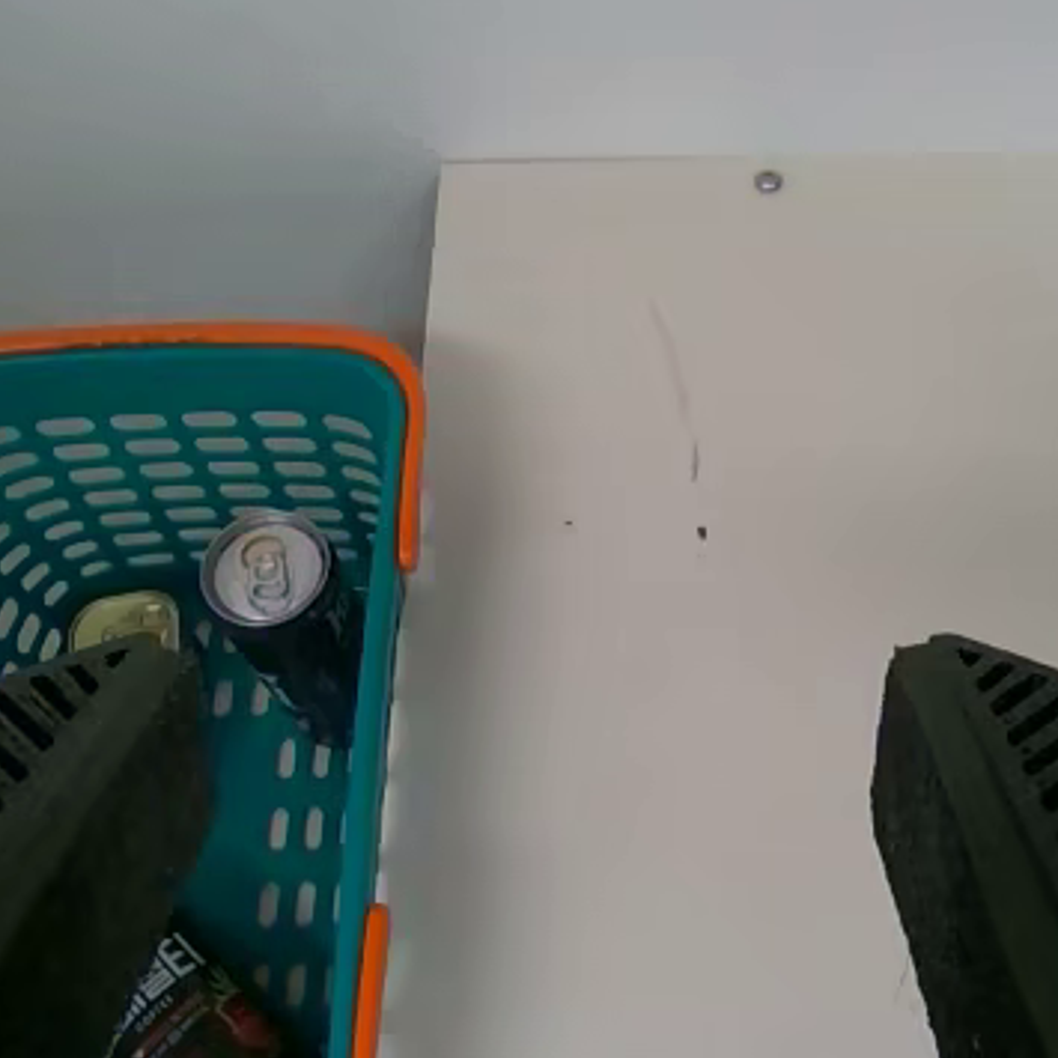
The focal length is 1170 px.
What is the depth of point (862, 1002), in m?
0.41
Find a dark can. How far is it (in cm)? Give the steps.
Pixel: (278, 594)
Endpoints: (251, 662), (350, 590)
Size in the image = √((350 − 251)² + (662 − 590)²) = 122 px
Actual size ≈ 5.2 cm
Depth = focal length × actual size ÷ size in the image = 1170 × 5.2 ÷ 122 = 49.9 cm
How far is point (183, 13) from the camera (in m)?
0.54
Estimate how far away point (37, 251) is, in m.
0.67
